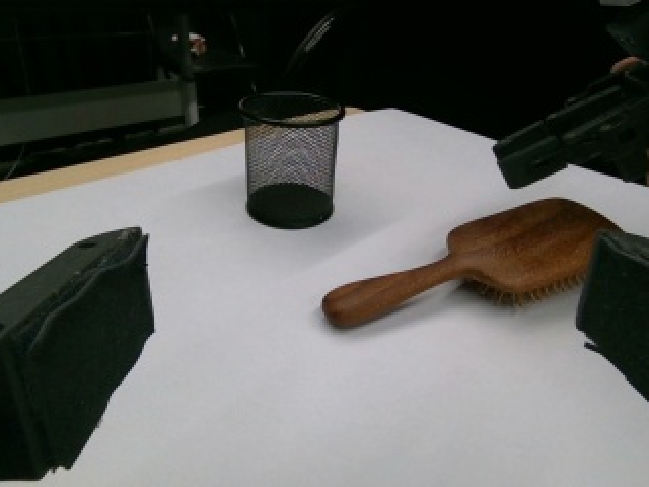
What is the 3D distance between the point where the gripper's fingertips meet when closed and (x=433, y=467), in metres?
0.156

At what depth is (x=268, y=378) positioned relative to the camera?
0.840 ft

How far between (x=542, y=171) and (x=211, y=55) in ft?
7.409

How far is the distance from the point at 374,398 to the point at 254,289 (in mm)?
122

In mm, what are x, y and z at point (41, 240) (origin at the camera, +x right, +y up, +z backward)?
(-228, 2, -359)

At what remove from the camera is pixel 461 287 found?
0.339 metres

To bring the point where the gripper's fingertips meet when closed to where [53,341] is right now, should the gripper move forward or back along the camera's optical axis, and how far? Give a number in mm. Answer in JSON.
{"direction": "back", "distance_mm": 49}

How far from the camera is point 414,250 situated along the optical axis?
0.380m

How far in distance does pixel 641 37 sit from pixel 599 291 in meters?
0.267

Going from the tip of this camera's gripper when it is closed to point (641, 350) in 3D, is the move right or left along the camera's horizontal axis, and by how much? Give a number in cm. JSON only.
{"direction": "right", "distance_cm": 4.2}

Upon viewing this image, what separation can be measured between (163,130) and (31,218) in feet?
6.528

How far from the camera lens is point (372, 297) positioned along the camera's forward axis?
293 millimetres

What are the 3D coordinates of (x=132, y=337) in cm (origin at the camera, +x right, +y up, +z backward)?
(-3.6, -1.8, -8.2)

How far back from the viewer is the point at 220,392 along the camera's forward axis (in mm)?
246

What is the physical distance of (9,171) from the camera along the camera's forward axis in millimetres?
1742

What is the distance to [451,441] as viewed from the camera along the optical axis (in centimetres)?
22.8

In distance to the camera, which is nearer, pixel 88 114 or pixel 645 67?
pixel 645 67

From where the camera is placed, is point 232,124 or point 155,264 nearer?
point 155,264

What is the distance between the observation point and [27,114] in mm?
1503

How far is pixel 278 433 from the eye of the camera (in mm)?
227

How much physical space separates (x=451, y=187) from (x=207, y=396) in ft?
1.173

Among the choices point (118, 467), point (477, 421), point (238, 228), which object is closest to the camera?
point (118, 467)

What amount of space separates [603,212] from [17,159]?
2053mm

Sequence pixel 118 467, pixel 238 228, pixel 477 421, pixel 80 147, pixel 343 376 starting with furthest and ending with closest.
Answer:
pixel 80 147 → pixel 238 228 → pixel 343 376 → pixel 477 421 → pixel 118 467

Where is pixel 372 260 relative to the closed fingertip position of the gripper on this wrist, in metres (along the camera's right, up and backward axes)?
(0.026, -0.012, -0.251)

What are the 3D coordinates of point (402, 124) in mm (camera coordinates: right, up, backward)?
(121, 184, -679)

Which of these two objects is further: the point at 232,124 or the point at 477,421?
the point at 232,124
